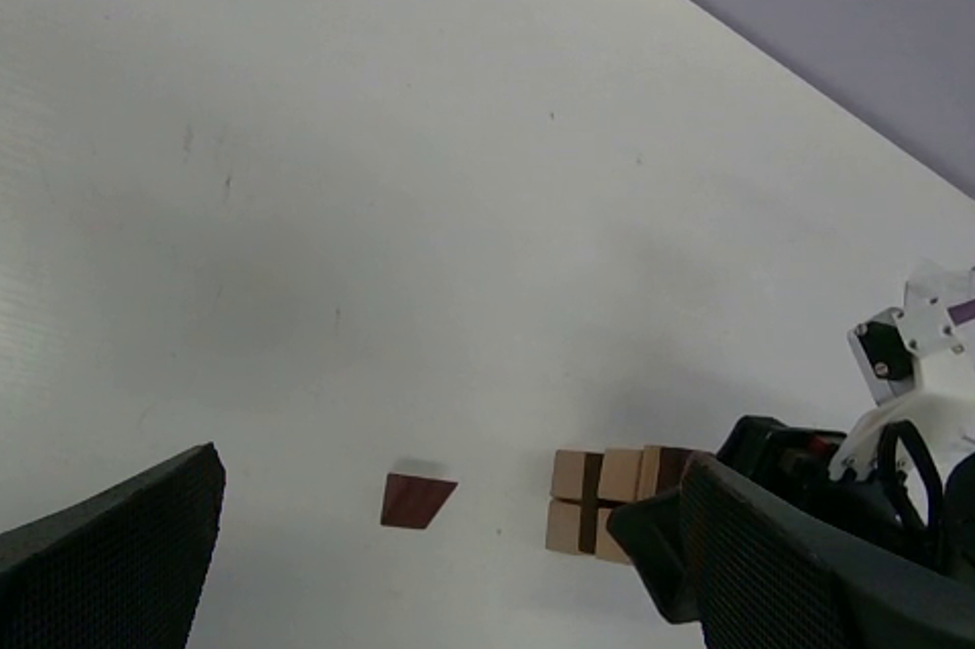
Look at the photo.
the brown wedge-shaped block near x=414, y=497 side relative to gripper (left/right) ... Left.
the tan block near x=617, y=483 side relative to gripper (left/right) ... Right.
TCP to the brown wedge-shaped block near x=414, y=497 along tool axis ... 0.14 m.
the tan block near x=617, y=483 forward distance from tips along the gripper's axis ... 0.16 m.
